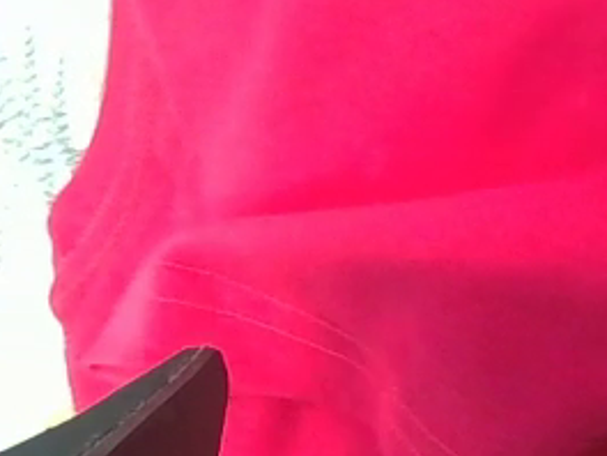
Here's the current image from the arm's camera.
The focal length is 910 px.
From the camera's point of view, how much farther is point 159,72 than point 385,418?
4.9 cm

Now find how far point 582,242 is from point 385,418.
5.8 cm

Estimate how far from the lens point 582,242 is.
13.3 cm

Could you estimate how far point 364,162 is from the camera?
17.3 cm

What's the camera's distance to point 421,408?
15.9 cm

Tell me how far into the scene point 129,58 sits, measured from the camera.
23.4 cm

